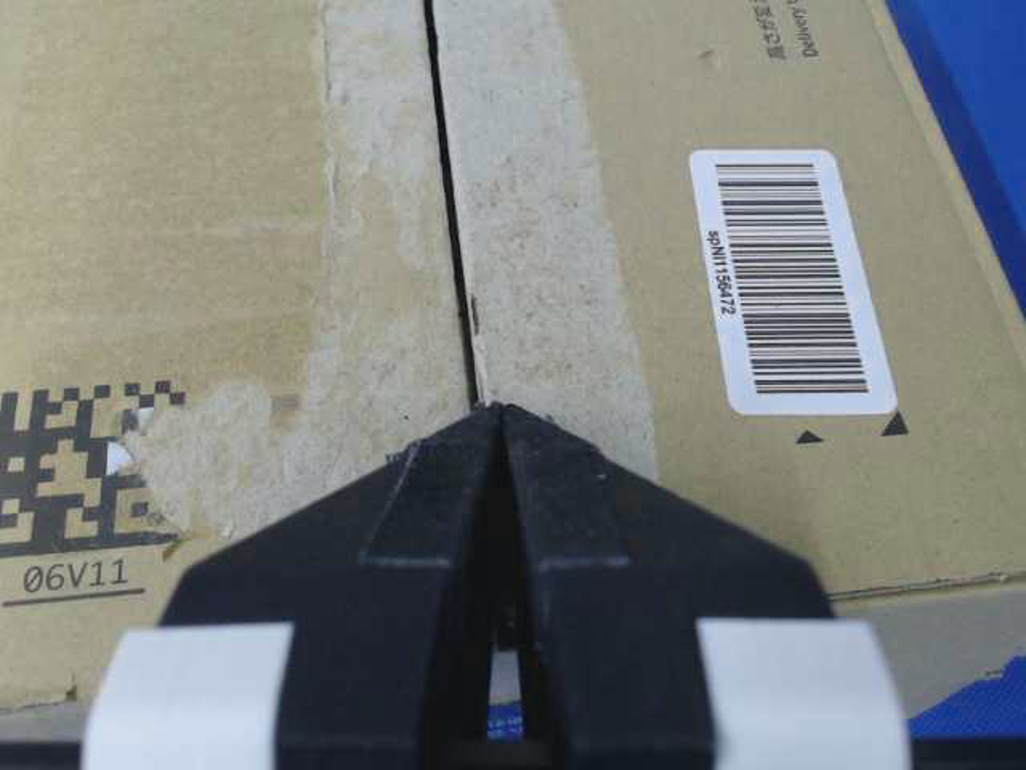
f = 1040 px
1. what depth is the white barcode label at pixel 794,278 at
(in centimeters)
Roughly 19.2 cm
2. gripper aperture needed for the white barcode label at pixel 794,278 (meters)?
Roughly 0.030 m
